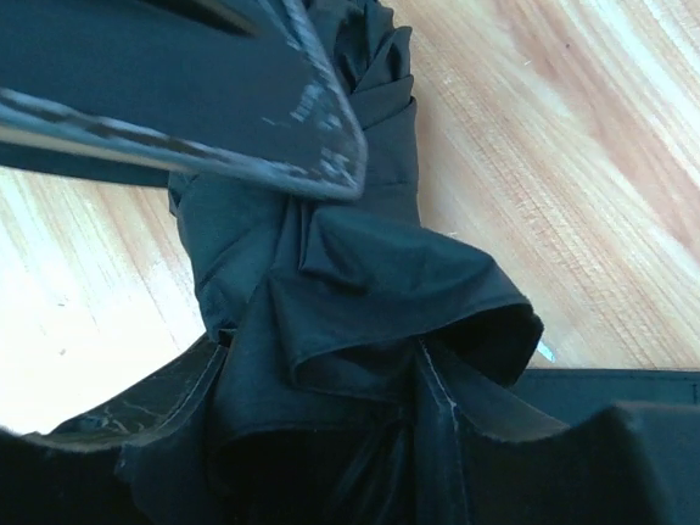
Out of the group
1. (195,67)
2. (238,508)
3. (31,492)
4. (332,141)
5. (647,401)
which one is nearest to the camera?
(31,492)

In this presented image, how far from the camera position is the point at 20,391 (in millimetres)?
170

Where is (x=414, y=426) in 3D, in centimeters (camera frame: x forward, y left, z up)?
(11.9, -1.5, -3.7)

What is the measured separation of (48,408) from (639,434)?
0.596 feet

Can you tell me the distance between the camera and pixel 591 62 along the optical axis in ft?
0.52

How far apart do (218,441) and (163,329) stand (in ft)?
0.24

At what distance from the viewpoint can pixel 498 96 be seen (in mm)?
160

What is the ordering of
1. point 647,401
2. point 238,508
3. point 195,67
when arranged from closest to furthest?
point 195,67 < point 238,508 < point 647,401

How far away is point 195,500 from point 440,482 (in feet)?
0.14

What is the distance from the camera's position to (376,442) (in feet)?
0.38

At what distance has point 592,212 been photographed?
153 millimetres

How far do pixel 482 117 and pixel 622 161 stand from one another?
4.1cm

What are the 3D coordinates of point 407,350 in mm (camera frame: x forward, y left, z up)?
(117, -13, -20)

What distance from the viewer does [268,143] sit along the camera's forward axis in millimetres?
87

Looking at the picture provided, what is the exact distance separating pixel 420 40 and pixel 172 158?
4.62 inches

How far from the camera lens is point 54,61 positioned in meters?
0.06

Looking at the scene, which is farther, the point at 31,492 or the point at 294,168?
the point at 294,168

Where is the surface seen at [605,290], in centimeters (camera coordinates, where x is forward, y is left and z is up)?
(15.0, -7.2, -0.8)

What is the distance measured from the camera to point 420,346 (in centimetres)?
11.6

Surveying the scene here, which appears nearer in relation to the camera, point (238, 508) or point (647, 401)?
point (238, 508)

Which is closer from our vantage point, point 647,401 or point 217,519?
point 217,519

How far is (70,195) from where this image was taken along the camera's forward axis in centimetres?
17.5

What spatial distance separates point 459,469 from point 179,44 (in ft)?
0.25
